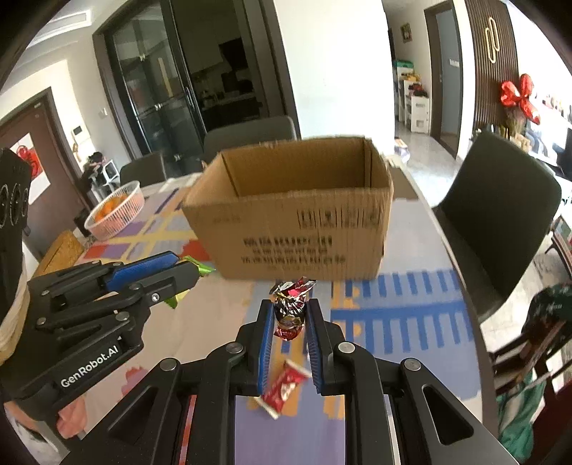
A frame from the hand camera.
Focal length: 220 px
The camera sees the spot at pixel [437, 147] at a depth of 226.5 centimetres.
Comparing how far the spot at pixel [122, 300] and the spot at pixel [326, 414] are from the camera, the nearer is the spot at pixel [122, 300].
From the look of it, the spot at pixel [221, 108] is 284.0 centimetres from the camera.
